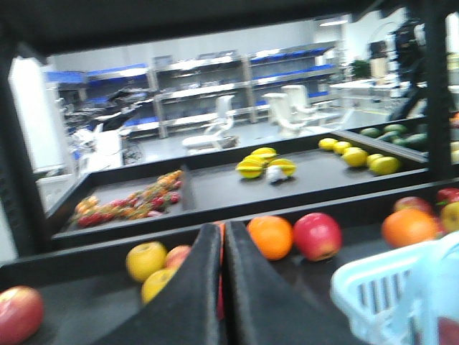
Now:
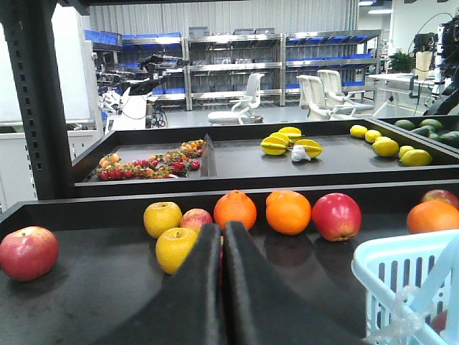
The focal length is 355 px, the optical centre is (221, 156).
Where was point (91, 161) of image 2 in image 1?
[68, 208]
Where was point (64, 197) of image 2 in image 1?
[43, 252]
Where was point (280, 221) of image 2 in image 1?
[263, 248]
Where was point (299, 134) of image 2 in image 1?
[273, 154]
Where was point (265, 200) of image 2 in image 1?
[246, 227]
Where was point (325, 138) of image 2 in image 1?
[298, 154]
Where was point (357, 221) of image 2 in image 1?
[337, 238]
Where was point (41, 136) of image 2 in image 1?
[14, 194]
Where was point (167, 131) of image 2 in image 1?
[143, 166]
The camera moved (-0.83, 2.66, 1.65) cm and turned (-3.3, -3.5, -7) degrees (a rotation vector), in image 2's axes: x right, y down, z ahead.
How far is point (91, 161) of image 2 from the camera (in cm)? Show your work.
Same point in image 1: (68, 208)
Lens distortion: small
With the camera's turn undone = (68, 208) rotated by (3.3, 3.5, 7) degrees = (90, 169)
Disparity in y = 169 - 161 = 8 px, too small to triangulate
Estimated depth: about 119.6 cm
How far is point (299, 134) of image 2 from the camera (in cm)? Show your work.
Same point in image 1: (273, 154)
Lens distortion: small
With the camera's turn undone = (273, 154) rotated by (3.3, 3.5, 7) degrees = (297, 141)
Disparity in y = 141 - 134 = 7 px, too small to triangulate
Estimated depth: about 146.2 cm
